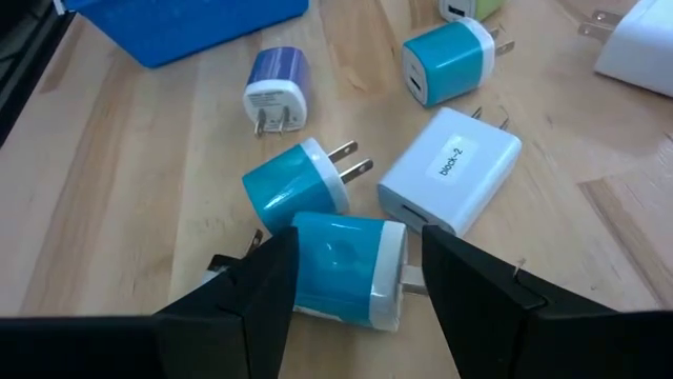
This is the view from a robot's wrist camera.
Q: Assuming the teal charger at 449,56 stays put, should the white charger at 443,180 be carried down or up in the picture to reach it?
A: up
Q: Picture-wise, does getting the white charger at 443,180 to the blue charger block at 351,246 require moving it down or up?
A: down
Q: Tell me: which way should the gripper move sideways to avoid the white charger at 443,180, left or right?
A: left
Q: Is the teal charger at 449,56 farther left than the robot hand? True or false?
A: False
